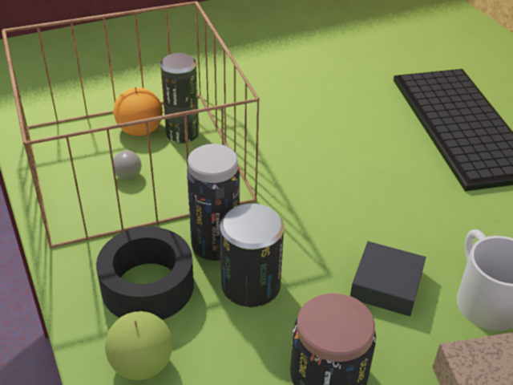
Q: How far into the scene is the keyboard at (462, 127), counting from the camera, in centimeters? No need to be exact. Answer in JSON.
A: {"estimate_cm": 112}
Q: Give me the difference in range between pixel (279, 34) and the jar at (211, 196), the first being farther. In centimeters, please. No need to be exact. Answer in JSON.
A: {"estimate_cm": 53}
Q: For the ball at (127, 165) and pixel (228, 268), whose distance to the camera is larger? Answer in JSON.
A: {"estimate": "ball at (127, 165)"}
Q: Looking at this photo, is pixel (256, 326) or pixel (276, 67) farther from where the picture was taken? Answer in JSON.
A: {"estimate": "pixel (276, 67)"}
